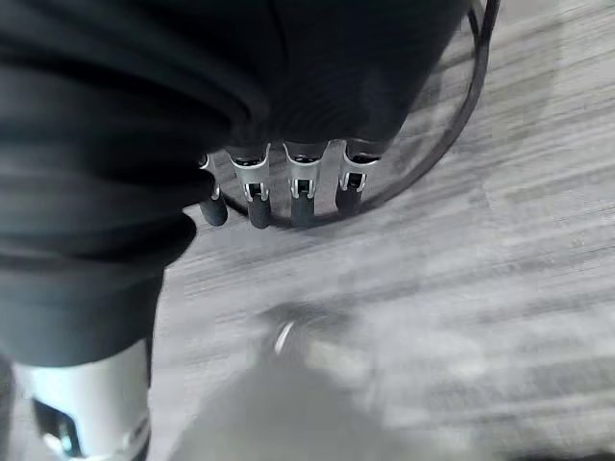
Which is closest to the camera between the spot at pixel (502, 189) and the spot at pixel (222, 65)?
the spot at pixel (222, 65)

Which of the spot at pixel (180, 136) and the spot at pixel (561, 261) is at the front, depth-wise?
the spot at pixel (180, 136)

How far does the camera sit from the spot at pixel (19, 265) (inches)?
around 3.0 inches

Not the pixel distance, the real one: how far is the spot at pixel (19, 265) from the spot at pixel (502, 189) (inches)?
around 21.4 inches

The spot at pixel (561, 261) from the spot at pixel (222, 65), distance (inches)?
around 20.9 inches

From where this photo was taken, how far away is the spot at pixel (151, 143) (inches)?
around 3.1 inches

